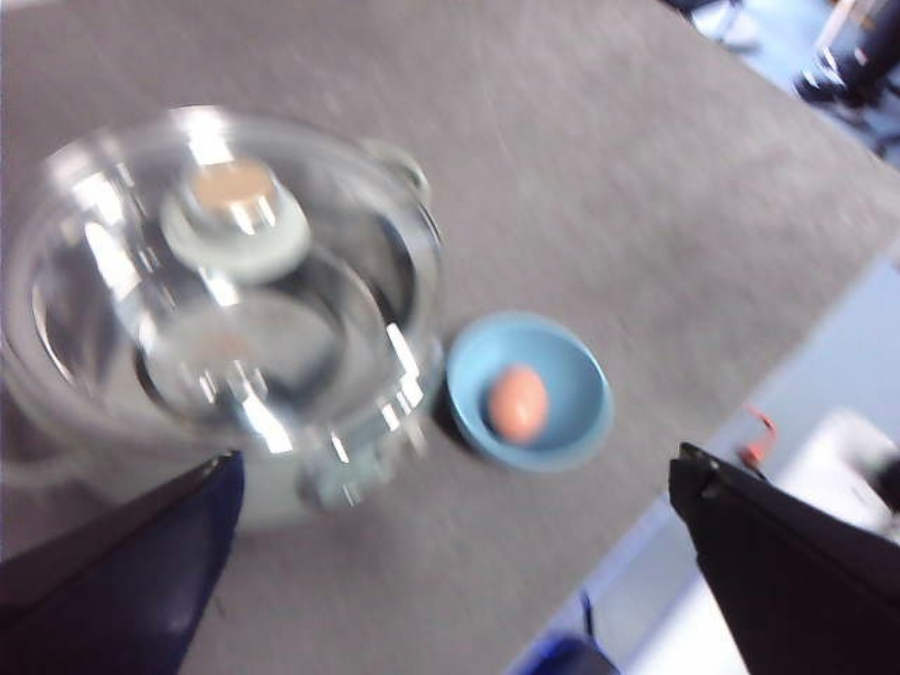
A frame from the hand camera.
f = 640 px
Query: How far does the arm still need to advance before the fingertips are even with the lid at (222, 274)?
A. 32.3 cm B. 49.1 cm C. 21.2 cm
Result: C.
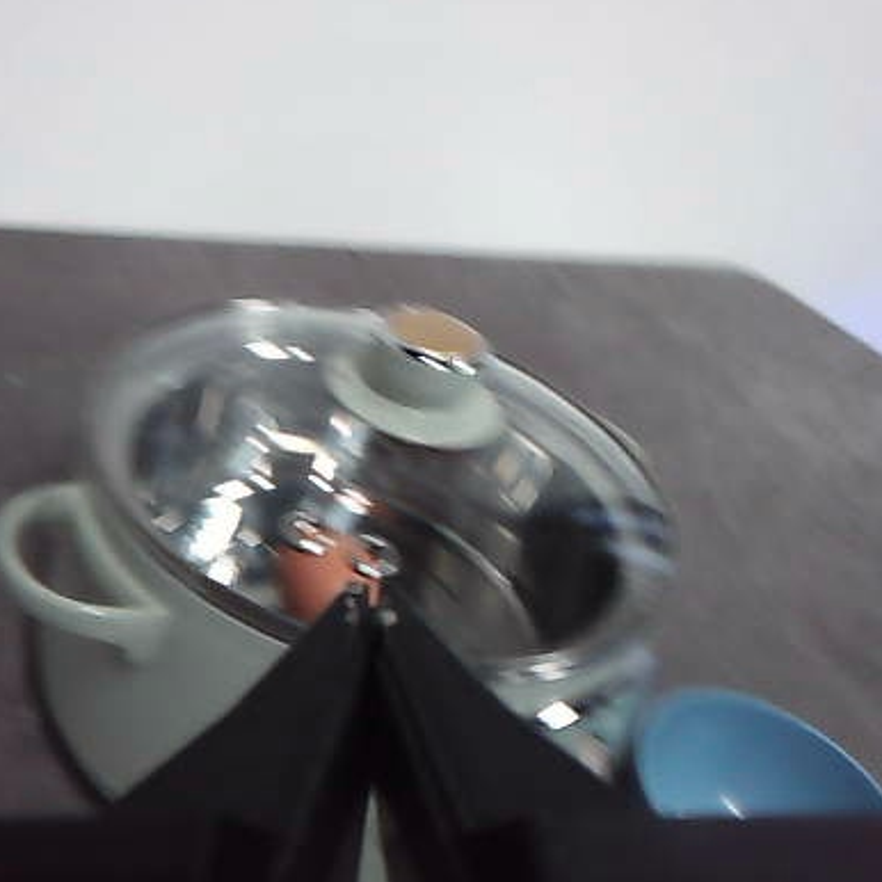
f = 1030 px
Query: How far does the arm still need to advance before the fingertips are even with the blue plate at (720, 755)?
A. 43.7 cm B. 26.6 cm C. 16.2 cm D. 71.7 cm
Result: B.
